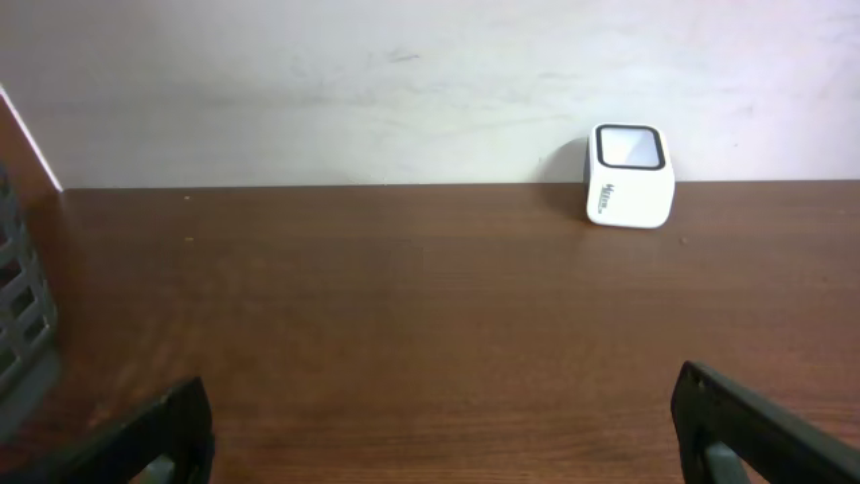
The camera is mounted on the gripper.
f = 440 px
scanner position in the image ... <629, 178>
